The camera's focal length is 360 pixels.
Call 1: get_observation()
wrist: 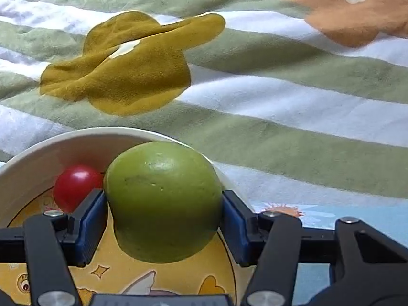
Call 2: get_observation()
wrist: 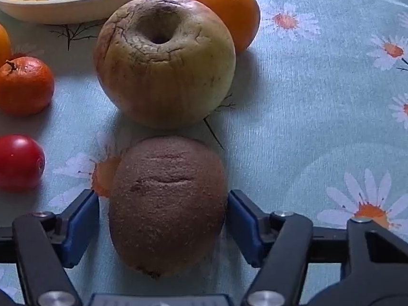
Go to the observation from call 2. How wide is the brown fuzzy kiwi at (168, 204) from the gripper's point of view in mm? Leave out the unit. 41
